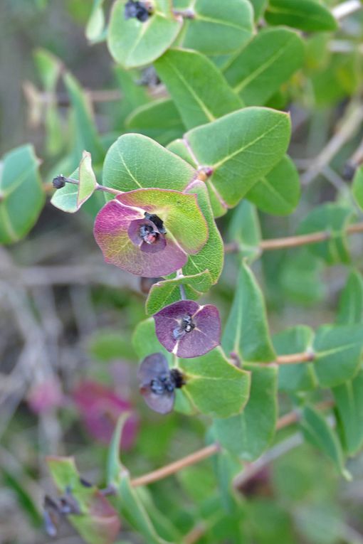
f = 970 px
- Please give distance of the green leaf at 240,149 from the purple bract at 188,328. Round it. Reply in plain English.
- Best guess: 6 centimeters.
- Need depth of the brown twig at 211,451 from the camera. Round it. Reply in plain English.
- I'd estimate 33 centimeters.
- is point 158,163 behind point 154,41 depth-wise
(Y/N)
- N
- Which has more distance from the camera: point 141,211 or point 202,382? Reply in plain English.
- Point 202,382 is further away.
- Is the purple bract at 188,328 more than 38 centimeters from where the picture was taken? (Y/N)
- N
- Is the green leaf at 240,149 nearer than 16 centimeters to the camera or not? (Y/N)
- N
